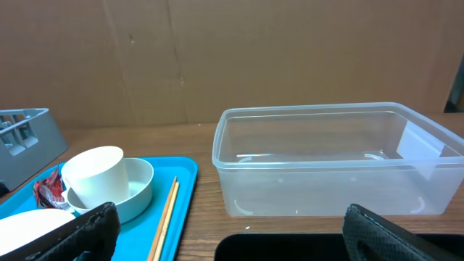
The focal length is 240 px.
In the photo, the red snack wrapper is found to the left of the gripper.
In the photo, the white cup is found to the left of the gripper.
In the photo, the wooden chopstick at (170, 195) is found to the left of the gripper.
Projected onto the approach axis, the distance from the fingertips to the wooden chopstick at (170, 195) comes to 22.7 cm.
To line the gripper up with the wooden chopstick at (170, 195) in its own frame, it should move 9.8 cm left and 18.1 cm down.
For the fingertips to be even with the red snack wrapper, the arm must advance 23.3 cm.
